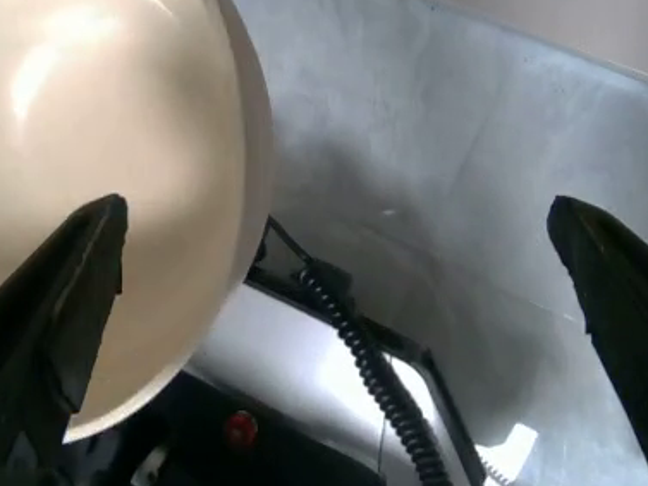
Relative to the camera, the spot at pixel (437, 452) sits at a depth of 18.1 in.
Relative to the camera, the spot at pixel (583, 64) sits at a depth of 25.1 in.
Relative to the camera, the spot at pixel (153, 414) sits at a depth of 19.9 in.
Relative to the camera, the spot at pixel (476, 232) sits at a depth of 26.7 in.
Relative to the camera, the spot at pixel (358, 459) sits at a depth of 18.8 in.
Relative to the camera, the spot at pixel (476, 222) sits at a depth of 26.7 in.
